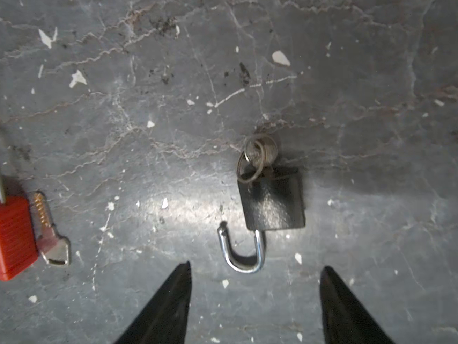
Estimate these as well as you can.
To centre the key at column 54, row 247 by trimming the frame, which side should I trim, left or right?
right
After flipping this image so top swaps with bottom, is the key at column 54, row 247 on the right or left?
left
